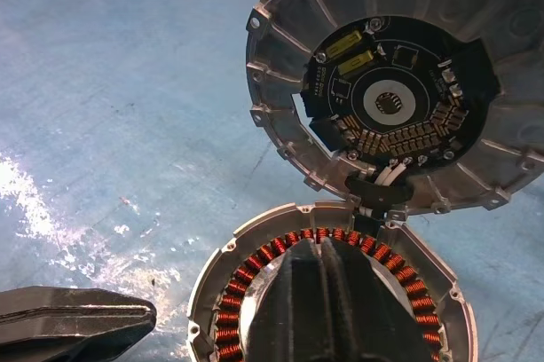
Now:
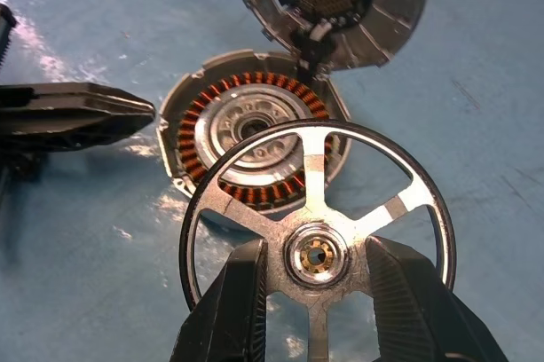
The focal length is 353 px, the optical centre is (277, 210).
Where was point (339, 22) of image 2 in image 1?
[418, 162]
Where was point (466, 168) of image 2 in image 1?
out of view
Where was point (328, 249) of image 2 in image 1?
out of view
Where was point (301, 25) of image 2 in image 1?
[361, 169]
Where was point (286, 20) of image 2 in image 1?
[339, 167]
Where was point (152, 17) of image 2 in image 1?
[154, 175]
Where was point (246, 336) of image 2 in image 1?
on the gripper
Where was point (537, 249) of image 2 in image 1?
out of view
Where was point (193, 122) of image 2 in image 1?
[234, 318]
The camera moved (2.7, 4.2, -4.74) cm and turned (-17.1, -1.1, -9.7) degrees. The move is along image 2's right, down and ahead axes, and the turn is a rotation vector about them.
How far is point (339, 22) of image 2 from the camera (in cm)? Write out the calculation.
In image 1: (418, 162)
Lens distortion: small
Corrected for the turn = (418, 162) rotated by (17.1, 1.1, 9.7) degrees = (454, 75)
Disparity in x = 454 - 339 = 115 px
Pixels from centre = 454 - 277 = 177 px
Depth = (focal length * move right - pixels from centre * move ahead) / disparity = (353 * 2.7 - 177 * (-4.74)) / 115 = (953.1 - (-838.98)) / 115 = 1792.08 / 115 = 15.6 cm
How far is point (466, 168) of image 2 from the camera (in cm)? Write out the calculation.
In image 1: out of view, so can't triangulate
Depth ~ 20.2 cm
